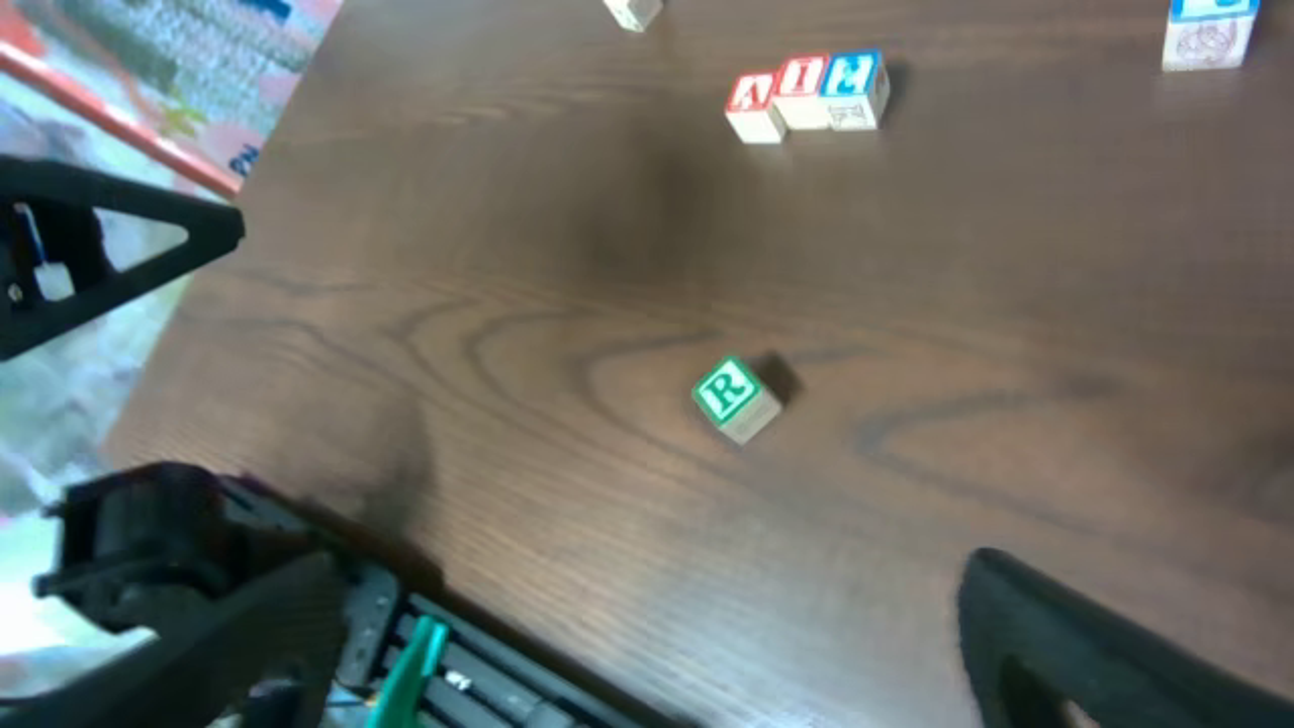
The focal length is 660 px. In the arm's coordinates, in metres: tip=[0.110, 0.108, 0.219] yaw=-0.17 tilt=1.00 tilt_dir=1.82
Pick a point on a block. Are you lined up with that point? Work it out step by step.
Block: pixel (1202, 39)
Going straight down, the gripper lands at: (934, 652)
Gap right in the picture: about 0.160 m
Gap up in the picture: about 0.251 m
Picture right, in the arm's axes = (cos(yaw), sin(yaw)) = (cos(-0.17), sin(-0.17)) = (0.986, -0.169)
Picture up, in the arm's axes = (-sin(yaw), cos(yaw)) = (0.169, 0.986)
Move = gap right * picture right + gap up * picture up = 0.160 * (0.986, -0.169) + 0.251 * (0.169, 0.986) = (0.200, 0.220) m
Target = tip + move = (0.110, 0.108) + (0.200, 0.220) = (0.310, 0.328) m
Distance to move = sqrt(0.200^2 + 0.220^2) = 0.297 m
Lined up (within 0.02 m)? 0.297 >= 0.02, so no
